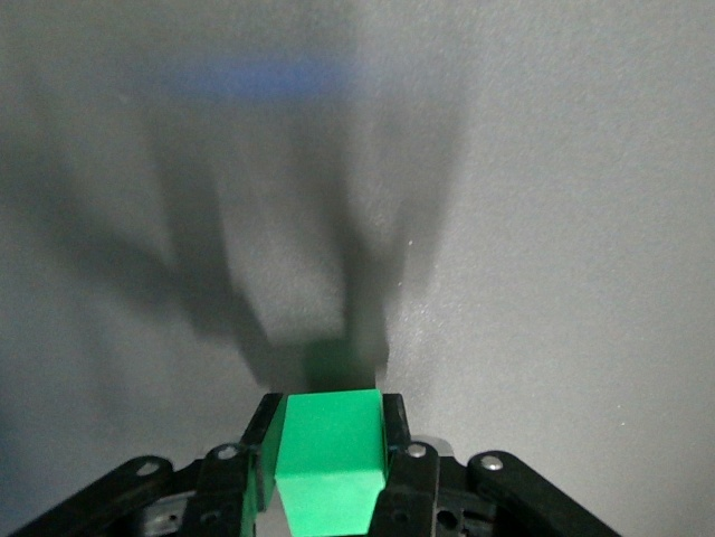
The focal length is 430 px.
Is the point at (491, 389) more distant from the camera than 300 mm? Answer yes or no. no
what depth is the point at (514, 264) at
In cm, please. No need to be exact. approx. 15 cm
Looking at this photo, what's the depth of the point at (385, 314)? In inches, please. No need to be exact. approx. 6 in
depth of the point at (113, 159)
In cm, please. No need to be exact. approx. 12 cm
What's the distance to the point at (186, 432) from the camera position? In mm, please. approx. 179 mm
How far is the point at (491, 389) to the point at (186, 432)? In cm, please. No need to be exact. approx. 13 cm
